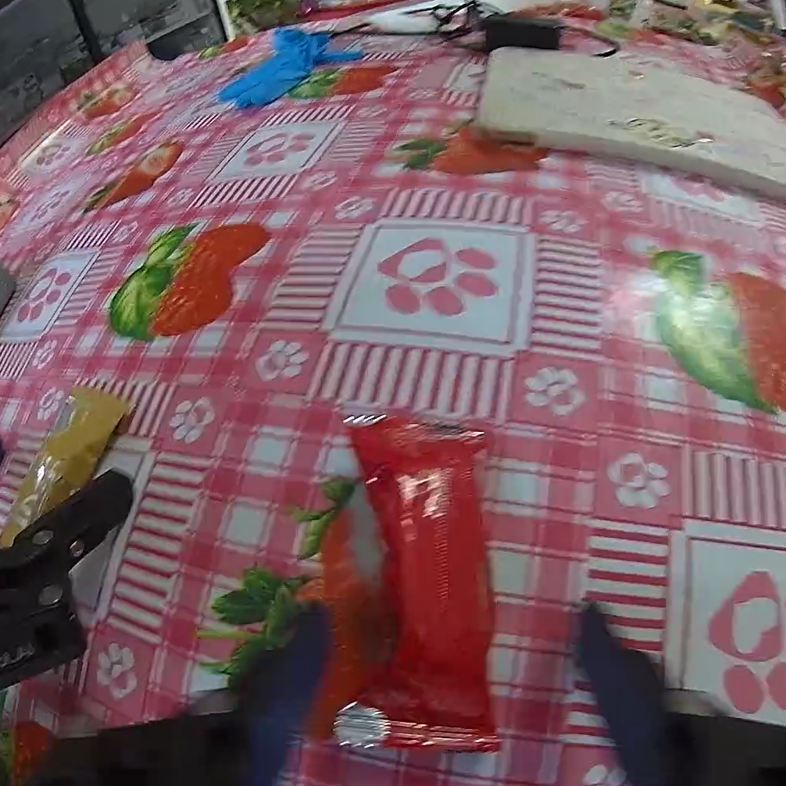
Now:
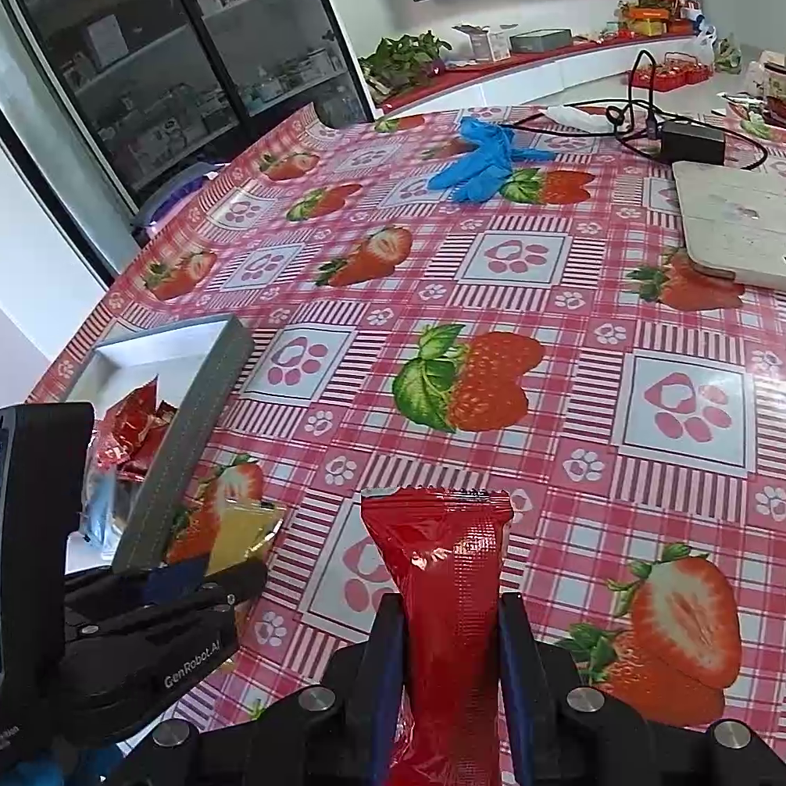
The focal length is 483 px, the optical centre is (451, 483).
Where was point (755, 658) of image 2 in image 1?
[520, 620]
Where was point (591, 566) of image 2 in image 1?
[273, 488]
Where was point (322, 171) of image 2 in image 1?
[136, 103]
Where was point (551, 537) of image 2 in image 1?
[229, 455]
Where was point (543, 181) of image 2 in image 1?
[339, 78]
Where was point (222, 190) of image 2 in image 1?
[36, 134]
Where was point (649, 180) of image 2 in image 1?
[462, 66]
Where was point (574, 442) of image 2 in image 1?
[276, 332]
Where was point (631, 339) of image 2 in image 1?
[378, 209]
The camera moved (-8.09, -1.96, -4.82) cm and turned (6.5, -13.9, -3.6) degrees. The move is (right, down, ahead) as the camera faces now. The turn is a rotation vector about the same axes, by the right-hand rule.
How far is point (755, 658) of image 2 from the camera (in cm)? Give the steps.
Match in image 1: (520, 620)
Lens distortion: too large to triangulate
Depth ≈ 16.2 cm
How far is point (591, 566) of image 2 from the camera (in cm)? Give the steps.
Match in image 1: (273, 488)
Lens distortion: too large to triangulate
Depth ≈ 20.1 cm
